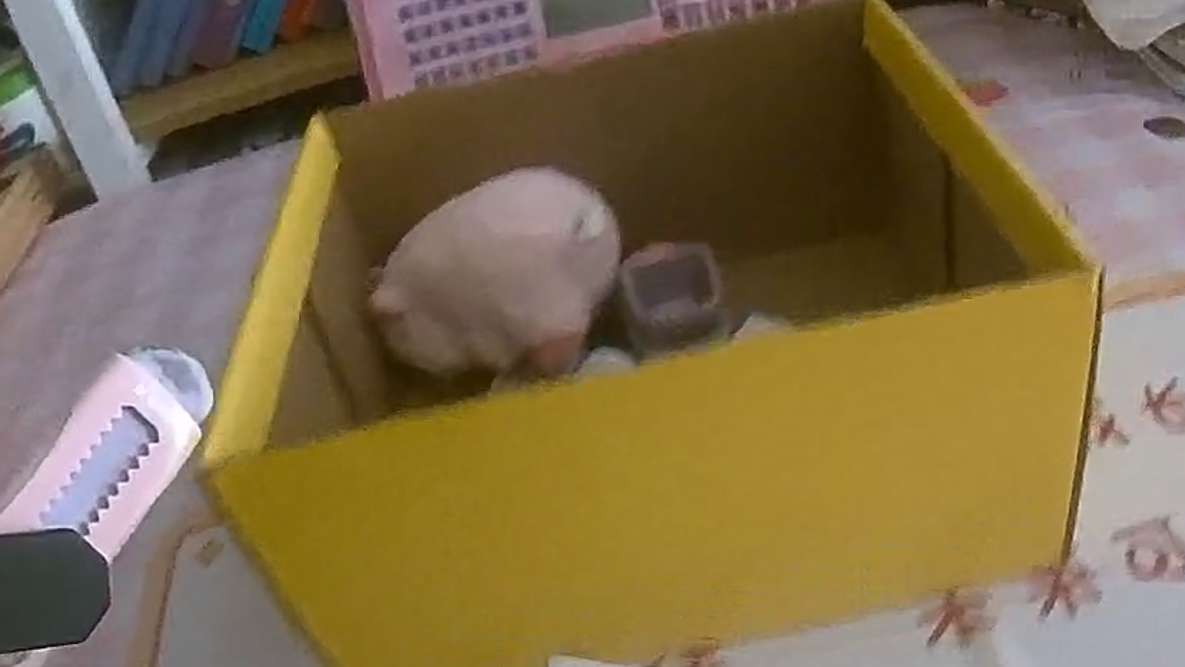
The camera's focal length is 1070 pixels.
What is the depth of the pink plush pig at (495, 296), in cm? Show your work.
Physical span ≈ 7.7 cm
Endpoints: (495, 178), (495, 372)
Apparent span = 372 - 178 = 194 px
Distance from the camera = focal length * physical span / apparent span = 1070 * 7.7 / 194 = 42.5 cm
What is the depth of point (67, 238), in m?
0.66
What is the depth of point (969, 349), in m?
0.27
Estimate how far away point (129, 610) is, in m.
0.39
